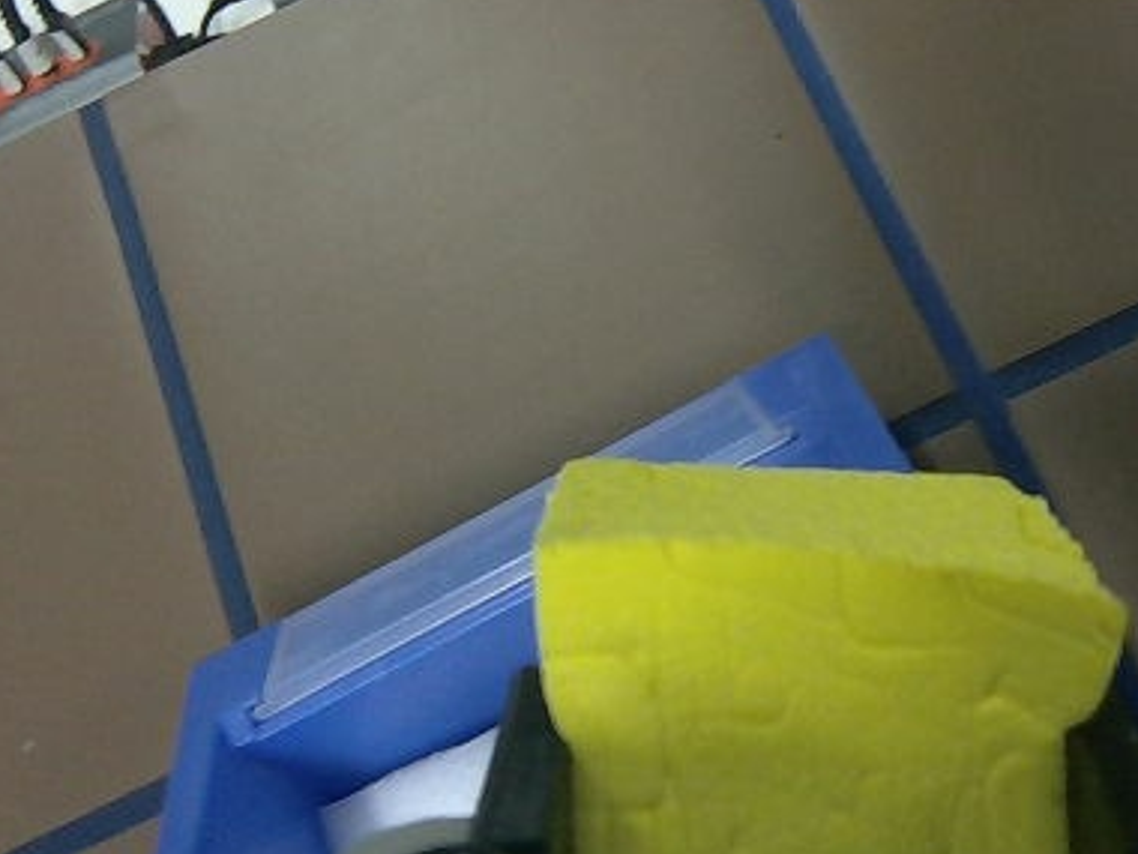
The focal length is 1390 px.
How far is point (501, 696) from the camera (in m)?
0.38
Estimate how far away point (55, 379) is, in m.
0.48
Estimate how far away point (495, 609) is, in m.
0.36
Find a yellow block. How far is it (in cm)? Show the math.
Pixel: (822, 678)
Edge pixels: (552, 710), (1088, 710)
Span in pixels = 1088 - 552 = 536 px
Actual span: about 5.2 cm
Depth = focal length * actual span / span in pixels = 1390 * 5.2 / 536 = 13.5 cm
